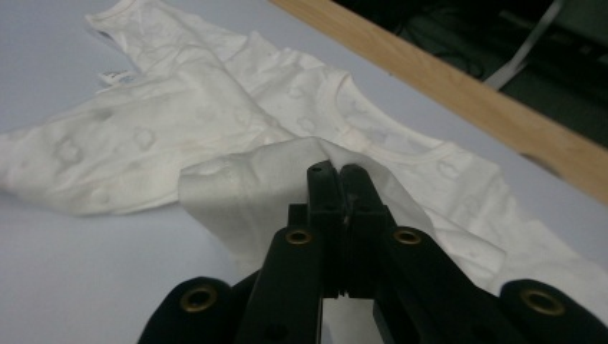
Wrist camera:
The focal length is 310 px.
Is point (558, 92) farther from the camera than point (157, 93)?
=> Yes
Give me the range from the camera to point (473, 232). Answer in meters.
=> 0.201 m
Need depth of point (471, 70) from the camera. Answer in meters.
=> 1.431 m
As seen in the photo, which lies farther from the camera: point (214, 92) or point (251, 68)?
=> Point (251, 68)
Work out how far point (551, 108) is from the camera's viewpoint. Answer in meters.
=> 1.325 m
